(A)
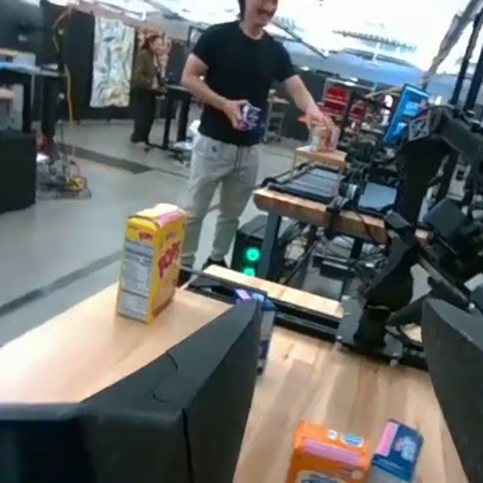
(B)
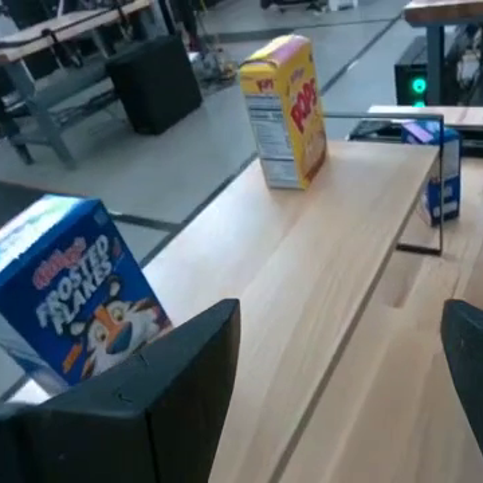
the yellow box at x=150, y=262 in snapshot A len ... 13.5 cm.
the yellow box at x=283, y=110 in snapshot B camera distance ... 37.2 cm.
